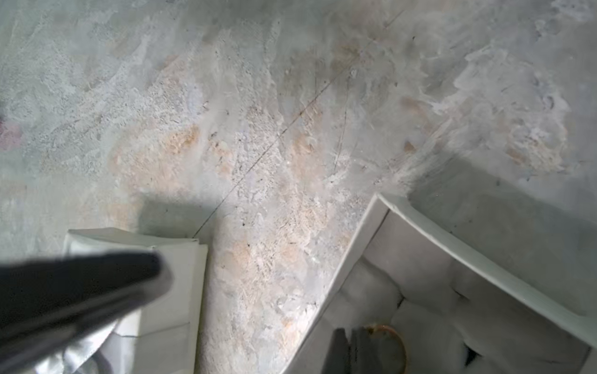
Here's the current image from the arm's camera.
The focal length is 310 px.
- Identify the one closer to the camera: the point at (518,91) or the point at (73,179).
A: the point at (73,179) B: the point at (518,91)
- B
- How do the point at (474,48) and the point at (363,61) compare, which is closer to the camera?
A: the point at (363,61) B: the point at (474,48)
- B
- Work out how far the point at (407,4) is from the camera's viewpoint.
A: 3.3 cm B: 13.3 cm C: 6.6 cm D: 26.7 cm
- B
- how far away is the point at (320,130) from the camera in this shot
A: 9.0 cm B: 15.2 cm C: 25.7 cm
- B
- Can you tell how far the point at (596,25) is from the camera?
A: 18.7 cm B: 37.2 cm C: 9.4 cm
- C
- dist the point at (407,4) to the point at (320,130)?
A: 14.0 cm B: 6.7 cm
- B
